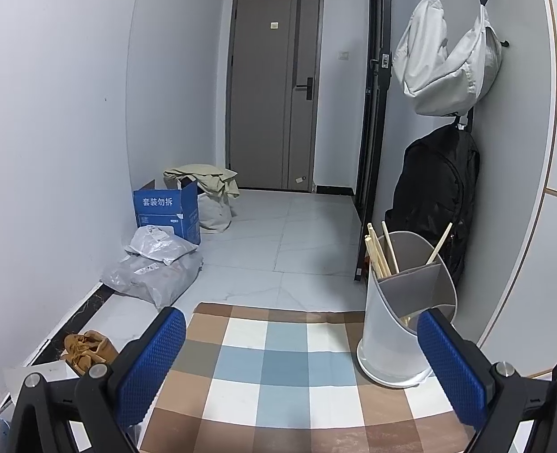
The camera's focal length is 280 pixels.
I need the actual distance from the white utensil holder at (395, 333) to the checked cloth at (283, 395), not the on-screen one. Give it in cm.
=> 15.5 cm
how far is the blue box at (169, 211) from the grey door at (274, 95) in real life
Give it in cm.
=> 159.7 cm
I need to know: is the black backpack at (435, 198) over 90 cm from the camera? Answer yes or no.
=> No
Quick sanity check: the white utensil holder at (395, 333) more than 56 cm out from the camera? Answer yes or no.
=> No
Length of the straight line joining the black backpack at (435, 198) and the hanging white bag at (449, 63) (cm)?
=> 27.6 cm
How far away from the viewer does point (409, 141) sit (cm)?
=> 95.7 cm
